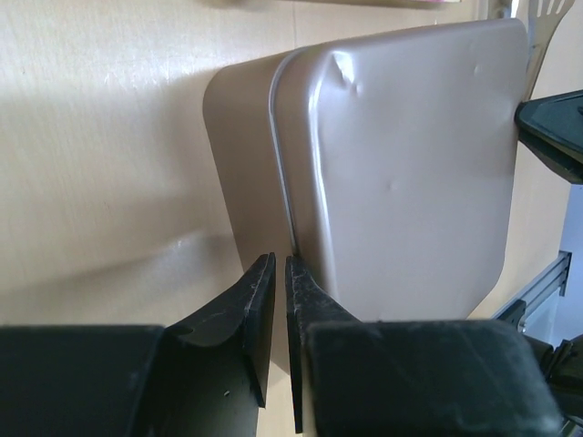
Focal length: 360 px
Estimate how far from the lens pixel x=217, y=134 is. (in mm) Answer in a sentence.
The distance between the lens and pixel x=217, y=134 is 160 mm.
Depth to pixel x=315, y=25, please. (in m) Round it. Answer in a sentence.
Pixel x=315, y=25 has a depth from the camera of 0.20 m.
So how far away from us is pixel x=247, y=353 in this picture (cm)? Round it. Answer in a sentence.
Relative to the camera, pixel x=247, y=353 sits at a depth of 9 cm.
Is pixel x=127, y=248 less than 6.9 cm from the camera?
no
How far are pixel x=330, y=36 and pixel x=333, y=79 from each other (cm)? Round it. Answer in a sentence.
As the crow flies, pixel x=330, y=36 to pixel x=333, y=79 is 11 cm.
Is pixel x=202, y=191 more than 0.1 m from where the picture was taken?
yes
